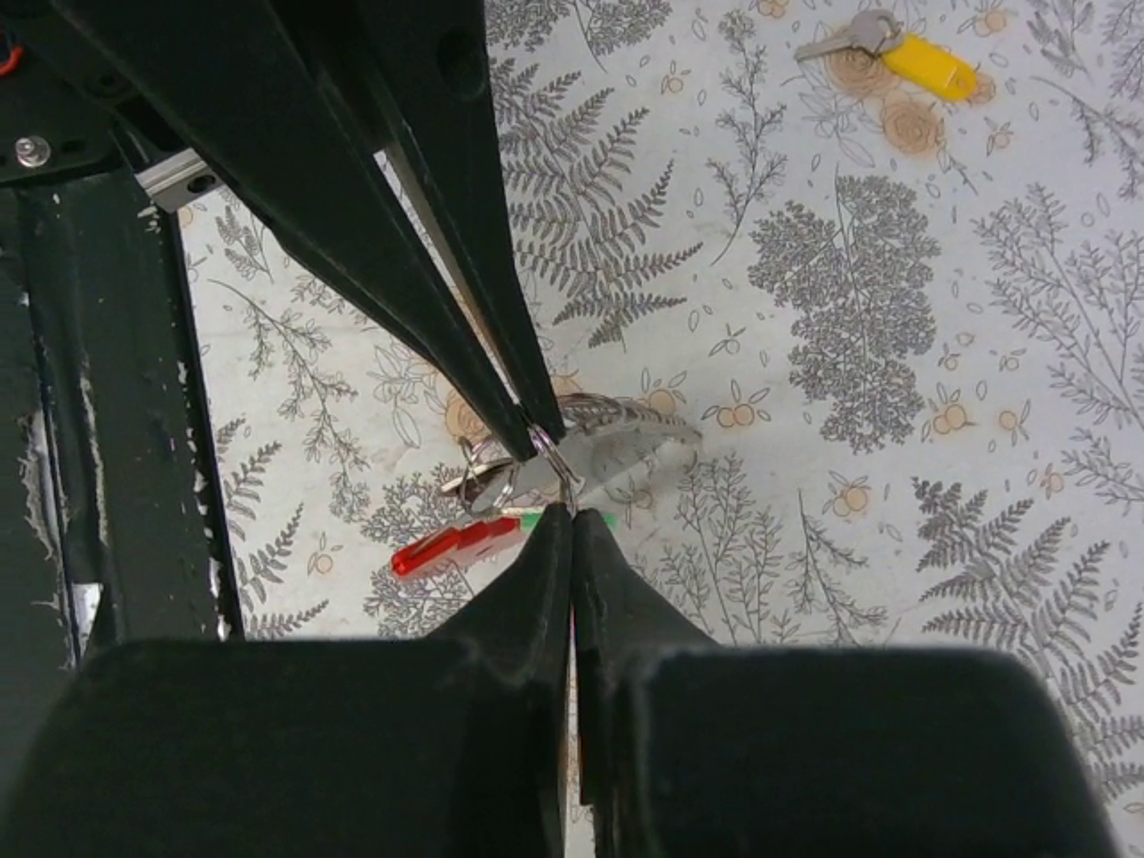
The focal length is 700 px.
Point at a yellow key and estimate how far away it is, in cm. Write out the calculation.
Location: (919, 61)
Edges: (893, 48), (974, 90)
Span in pixels = √((974 − 893)² + (90 − 48)²) = 91 px
Physical span ≈ 4.4 cm
Distance from the camera = focal length × physical span / span in pixels = 700 × 4.4 / 91 = 33.8 cm
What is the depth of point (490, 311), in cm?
12.9
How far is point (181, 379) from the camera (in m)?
0.306
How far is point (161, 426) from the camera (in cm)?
30.3
